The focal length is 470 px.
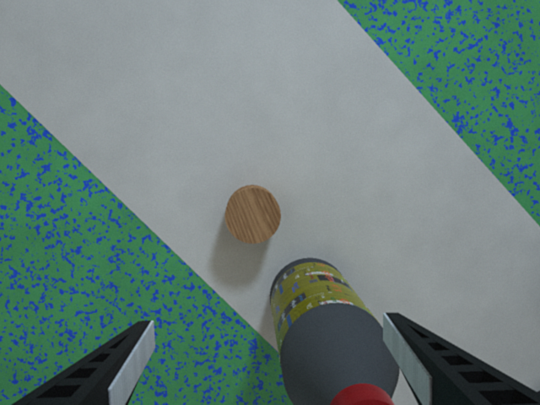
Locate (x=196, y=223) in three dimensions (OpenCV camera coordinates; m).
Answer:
(-0.056, 0.016, 0.358)

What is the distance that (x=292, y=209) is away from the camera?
0.360m

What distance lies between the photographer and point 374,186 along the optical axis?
36.2cm

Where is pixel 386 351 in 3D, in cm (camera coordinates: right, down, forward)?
(5.7, 7.4, 23.3)

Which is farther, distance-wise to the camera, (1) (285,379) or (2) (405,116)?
(2) (405,116)

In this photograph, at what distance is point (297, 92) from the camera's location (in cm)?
35.1

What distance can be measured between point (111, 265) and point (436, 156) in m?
0.262

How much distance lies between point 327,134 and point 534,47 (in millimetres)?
170

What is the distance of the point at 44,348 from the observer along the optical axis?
363 millimetres

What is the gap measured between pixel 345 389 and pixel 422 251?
0.195 m

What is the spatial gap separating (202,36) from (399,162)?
0.174 metres

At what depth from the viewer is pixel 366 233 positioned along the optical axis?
0.366 meters

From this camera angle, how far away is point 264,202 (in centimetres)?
32.8

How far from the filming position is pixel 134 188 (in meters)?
0.352

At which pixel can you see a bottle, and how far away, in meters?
(328, 339), 0.230 meters

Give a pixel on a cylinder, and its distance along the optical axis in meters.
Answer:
(252, 214), 0.329 meters

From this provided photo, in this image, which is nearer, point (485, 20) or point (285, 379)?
point (285, 379)

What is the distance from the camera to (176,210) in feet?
1.167

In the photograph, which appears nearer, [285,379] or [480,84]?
[285,379]
